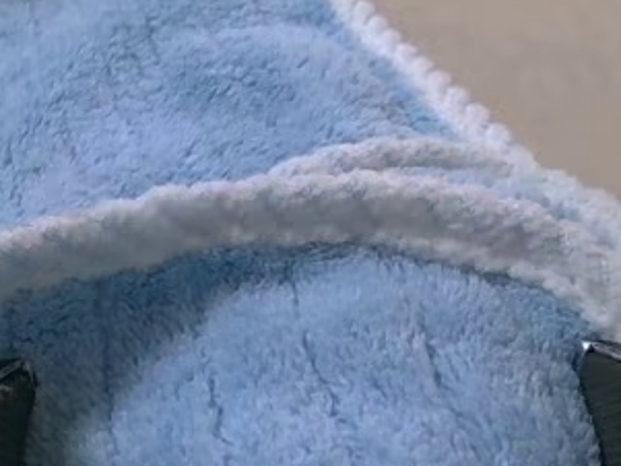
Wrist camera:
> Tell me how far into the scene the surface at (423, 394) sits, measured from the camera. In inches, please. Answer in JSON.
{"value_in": 3.7}
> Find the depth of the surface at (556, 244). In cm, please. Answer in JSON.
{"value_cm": 10.8}
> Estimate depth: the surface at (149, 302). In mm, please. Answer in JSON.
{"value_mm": 102}
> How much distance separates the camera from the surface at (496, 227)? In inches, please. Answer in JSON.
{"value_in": 4.3}
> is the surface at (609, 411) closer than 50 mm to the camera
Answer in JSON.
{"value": false}
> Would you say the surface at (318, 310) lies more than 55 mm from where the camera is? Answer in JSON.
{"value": true}
